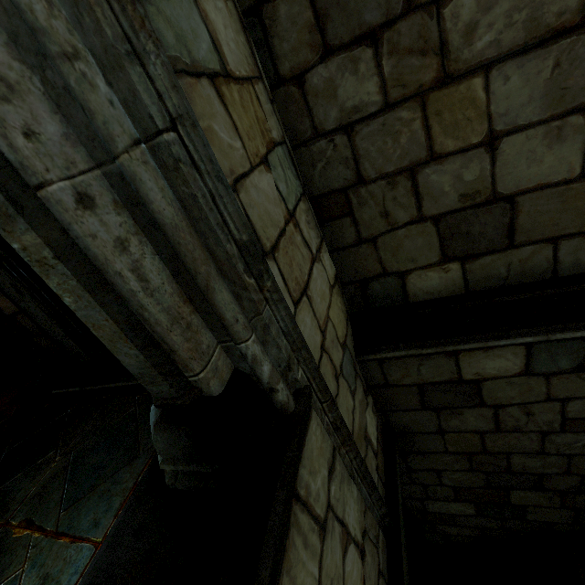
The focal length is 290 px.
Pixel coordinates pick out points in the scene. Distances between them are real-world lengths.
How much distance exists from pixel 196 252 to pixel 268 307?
1.35 feet

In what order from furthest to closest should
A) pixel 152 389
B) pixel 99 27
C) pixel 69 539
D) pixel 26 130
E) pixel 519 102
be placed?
1. pixel 69 539
2. pixel 519 102
3. pixel 152 389
4. pixel 99 27
5. pixel 26 130

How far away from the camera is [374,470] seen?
90.7 inches

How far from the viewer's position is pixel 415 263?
224 centimetres

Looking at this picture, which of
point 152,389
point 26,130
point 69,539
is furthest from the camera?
point 69,539

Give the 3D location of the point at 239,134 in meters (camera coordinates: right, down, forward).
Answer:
(-0.24, -0.70, 1.31)

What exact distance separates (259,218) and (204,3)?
938mm

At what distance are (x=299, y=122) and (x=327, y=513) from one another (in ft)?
7.19

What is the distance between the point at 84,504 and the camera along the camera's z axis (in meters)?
2.30

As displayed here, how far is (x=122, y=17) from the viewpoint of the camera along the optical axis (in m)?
0.76

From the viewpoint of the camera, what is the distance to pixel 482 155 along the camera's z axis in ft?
5.78

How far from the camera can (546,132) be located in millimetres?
1639

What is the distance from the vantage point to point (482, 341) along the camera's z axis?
210cm

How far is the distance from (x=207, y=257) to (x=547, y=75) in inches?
77.3

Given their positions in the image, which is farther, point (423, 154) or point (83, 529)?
point (83, 529)

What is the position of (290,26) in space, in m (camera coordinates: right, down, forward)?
(-0.01, -1.47, 1.62)

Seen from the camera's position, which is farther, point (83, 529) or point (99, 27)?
point (83, 529)

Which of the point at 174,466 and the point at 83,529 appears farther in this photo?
the point at 83,529

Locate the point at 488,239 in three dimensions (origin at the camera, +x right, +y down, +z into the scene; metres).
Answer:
(1.36, -0.36, 2.03)

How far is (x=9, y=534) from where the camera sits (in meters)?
2.34

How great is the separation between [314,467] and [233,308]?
872mm

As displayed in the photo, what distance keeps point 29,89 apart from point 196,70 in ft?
1.98

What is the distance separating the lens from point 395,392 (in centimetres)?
261
